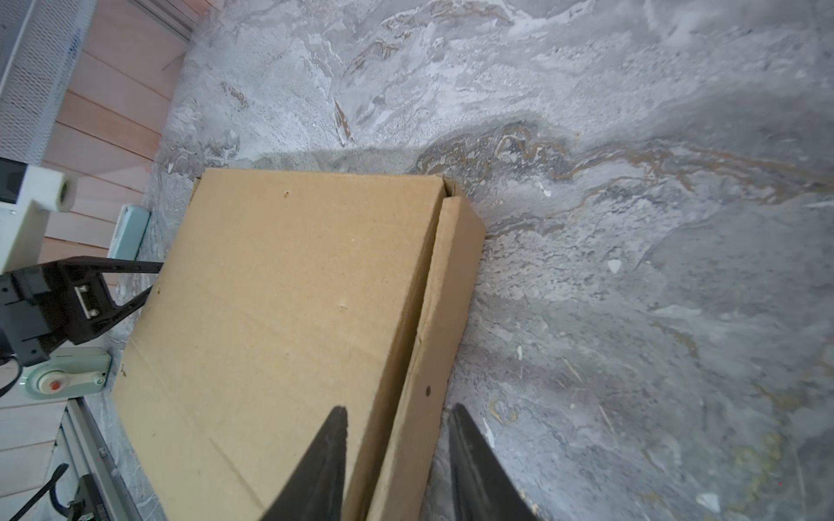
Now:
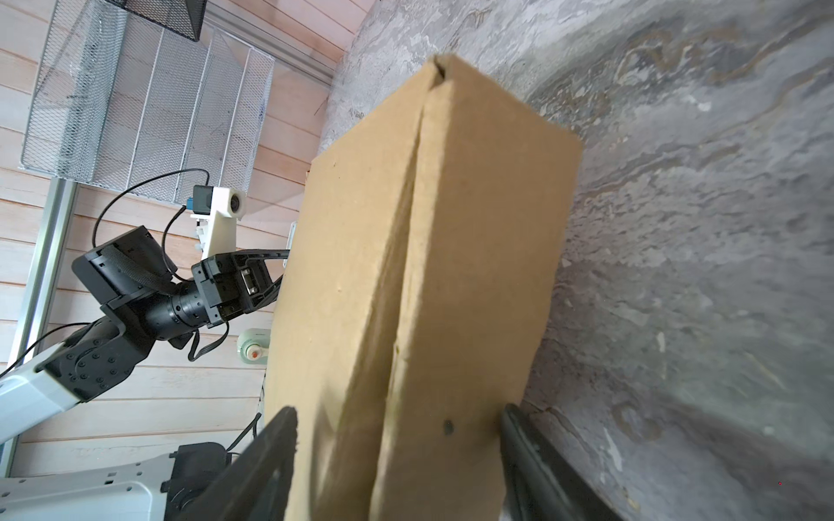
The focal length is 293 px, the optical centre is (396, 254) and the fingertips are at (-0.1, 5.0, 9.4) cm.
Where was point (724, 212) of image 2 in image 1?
[555, 267]
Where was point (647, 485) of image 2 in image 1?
[509, 453]
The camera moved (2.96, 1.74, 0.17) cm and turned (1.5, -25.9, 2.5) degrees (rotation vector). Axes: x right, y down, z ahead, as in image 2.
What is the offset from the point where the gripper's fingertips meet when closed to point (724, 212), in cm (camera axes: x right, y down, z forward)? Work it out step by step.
Same point in image 1: (555, 267)
Lens distortion: small
Without the rotation = (555, 267) rotated by (-1.5, 25.9, -2.5) degrees = (807, 269)
Shift in x = 807 - 724 = 83 px
Pixels from centre = 807 - 396 = 411 px
Depth = (focal length * move right - pixels from centre * move ahead) / shift = (293 * 2.96 - 411 * 0.17) / 83 = (867.28 - 69.87) / 83 = 797.41 / 83 = 9.6 cm
Right of the camera = (x - centre x) * depth / focal length = (724 - 396) * 9.6 / 293 = 10.7 cm
Down from the camera = (y - centre y) * depth / focal length = (212 - 254) * 9.6 / 293 = -1.4 cm
From the fingertips = (right, down, depth) - fingertips = (10.7, -1.4, 9.6) - (-0.1, 5.0, 9.4) = (10.8, -6.4, 0.2) cm
Between the fingers? no
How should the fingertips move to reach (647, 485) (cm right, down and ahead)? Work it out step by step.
Same point in image 1: (509, 453)
Lens distortion: small
Without the rotation = (509, 453) rotated by (-1.5, 25.9, -2.5) degrees = (731, 534)
Shift in x = 731 - 647 = 84 px
Pixels from centre = 731 - 396 = 335 px
Depth = (focal length * move right - pixels from centre * move ahead) / shift = (293 * 2.96 - 335 * 0.17) / 84 = (867.28 - 56.95) / 84 = 810.33 / 84 = 9.6 cm
Right of the camera ~ 8.3 cm
Down from the camera ~ 7.1 cm
From the fingertips = (right, down, depth) - fingertips = (8.3, 7.1, 9.6) - (-0.1, 5.0, 9.4) = (8.4, 2.1, 0.2) cm
Between the fingers? no
